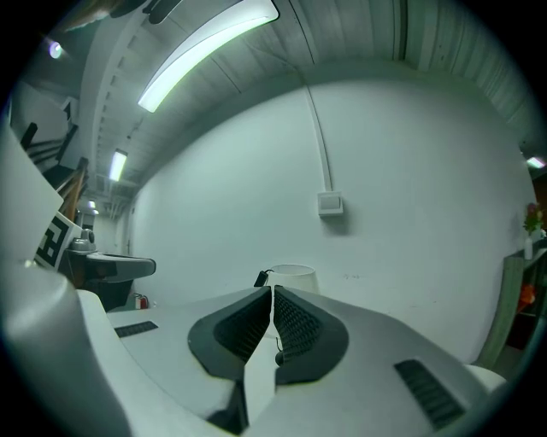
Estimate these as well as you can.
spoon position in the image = not in this picture
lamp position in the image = (295, 276)
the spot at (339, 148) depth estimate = 48.3cm
